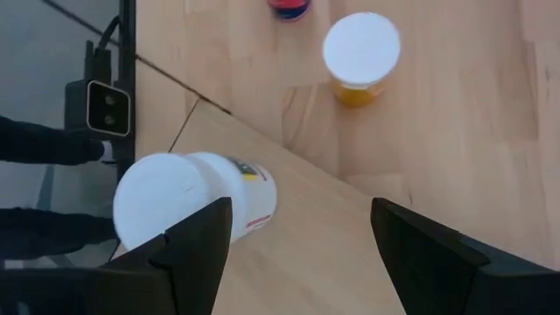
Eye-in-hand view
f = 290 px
Operator: Find the distance between the white cap near (362, 42) and the camera.
A) 24 cm
B) 51 cm
C) 17 cm
D) 35 cm
Robot: C
Operator: Does the white cap near (362, 42) fit in 9 cm of space side to side?
A) Yes
B) No
Robot: A
